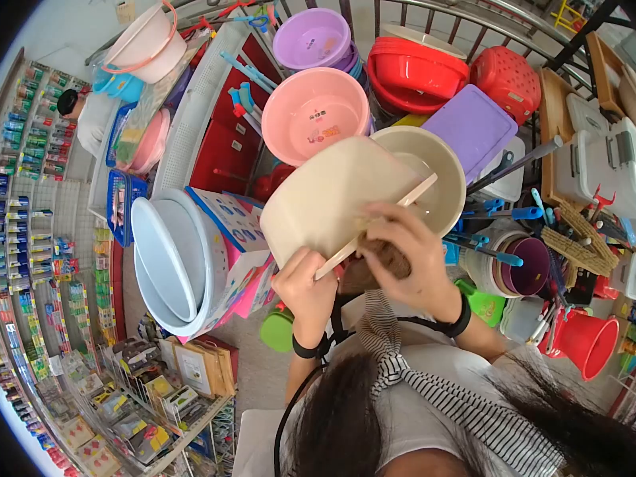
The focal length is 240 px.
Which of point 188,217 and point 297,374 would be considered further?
point 188,217

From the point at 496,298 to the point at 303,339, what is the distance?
47.10 inches

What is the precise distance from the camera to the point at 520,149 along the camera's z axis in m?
0.700

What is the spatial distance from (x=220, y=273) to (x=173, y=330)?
23.3 cm

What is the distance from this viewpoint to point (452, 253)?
4.025 ft

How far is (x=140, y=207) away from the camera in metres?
0.467

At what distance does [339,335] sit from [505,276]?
666mm

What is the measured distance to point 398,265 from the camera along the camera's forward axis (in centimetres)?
22.9

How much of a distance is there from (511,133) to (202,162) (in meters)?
1.256

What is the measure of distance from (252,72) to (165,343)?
1.642m

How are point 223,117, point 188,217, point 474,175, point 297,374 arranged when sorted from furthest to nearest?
point 223,117 > point 474,175 > point 188,217 > point 297,374

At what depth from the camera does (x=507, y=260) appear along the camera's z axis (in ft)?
1.364

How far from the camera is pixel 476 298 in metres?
1.025

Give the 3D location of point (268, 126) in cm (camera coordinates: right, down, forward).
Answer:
(-16.7, -36.8, 73.0)

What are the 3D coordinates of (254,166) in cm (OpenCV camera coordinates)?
(-39.1, -44.2, 142.0)

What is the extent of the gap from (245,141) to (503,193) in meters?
1.309

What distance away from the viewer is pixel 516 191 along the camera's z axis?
2.592 feet

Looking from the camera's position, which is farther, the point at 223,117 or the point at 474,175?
the point at 223,117

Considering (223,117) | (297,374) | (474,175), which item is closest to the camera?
(297,374)

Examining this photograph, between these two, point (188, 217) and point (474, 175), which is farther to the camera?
point (474, 175)

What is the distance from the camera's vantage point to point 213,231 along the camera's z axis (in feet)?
1.892

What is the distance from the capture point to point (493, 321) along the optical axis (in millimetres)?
996

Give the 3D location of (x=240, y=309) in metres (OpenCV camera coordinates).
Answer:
(-0.324, 0.296, 0.950)
